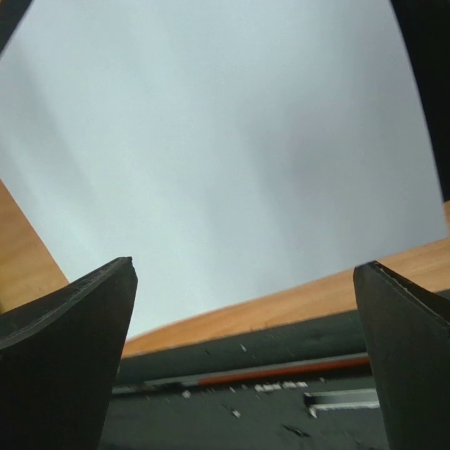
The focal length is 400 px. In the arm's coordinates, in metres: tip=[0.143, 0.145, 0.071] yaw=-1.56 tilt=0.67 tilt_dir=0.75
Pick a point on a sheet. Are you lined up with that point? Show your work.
Sheet: at (201, 135)
Going straight down, the gripper lands at: (304, 213)
Gap right in the image ≈ -0.059 m
Gap up in the image ≈ 0.035 m
Image right, in the arm's axes = (cos(yaw), sin(yaw)) = (cos(-1.56), sin(-1.56)) = (0.011, -1.000)
Image up, in the arm's axes = (-sin(yaw), cos(yaw)) = (1.000, 0.011)
Move = gap right * image right + gap up * image up = -0.059 * (0.011, -1.000) + 0.035 * (1.000, 0.011) = (0.034, 0.059) m
New position = tip + move = (0.143, 0.145) + (0.034, 0.059) = (0.177, 0.204) m
Distance to move = sqrt(0.034^2 + 0.059^2) = 0.068 m
Lined up (within 0.02 m)? 0.068 >= 0.02, so no
